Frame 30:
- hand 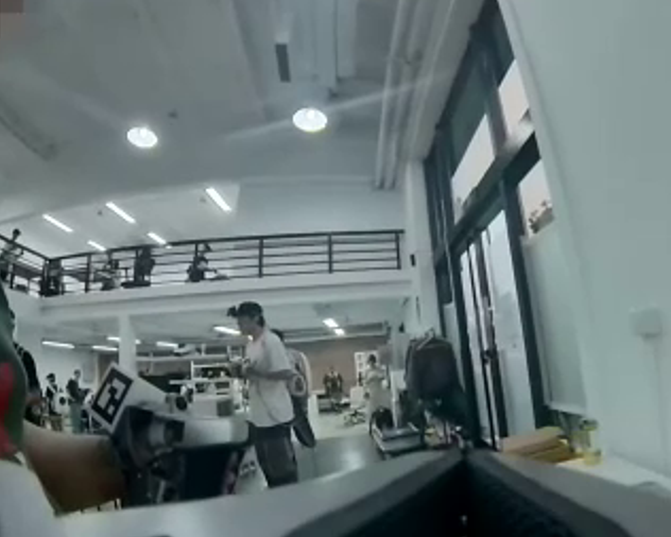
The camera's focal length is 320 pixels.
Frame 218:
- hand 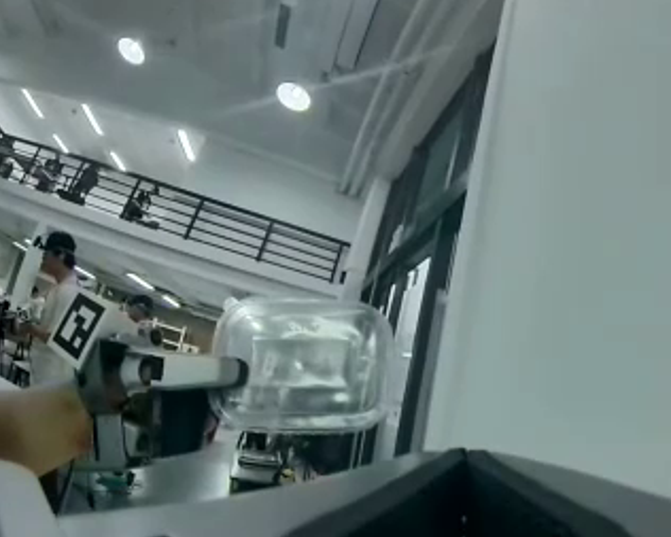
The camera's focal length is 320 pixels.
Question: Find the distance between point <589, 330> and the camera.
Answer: 0.38 metres

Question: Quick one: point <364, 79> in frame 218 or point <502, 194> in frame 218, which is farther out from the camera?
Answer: point <364, 79> in frame 218

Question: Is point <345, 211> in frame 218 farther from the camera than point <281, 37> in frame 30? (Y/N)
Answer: Y

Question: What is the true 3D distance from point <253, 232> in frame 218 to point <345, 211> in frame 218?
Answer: 1.62 metres

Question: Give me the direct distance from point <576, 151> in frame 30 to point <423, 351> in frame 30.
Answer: 2.88 metres

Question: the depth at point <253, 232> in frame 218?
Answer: 5.79 metres

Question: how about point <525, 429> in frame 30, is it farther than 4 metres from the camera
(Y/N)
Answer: N

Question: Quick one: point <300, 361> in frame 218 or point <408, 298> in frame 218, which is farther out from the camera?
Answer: point <408, 298> in frame 218

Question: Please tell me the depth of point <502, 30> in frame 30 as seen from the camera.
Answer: 2.41 metres

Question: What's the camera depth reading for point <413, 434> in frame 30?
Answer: 3.62 metres

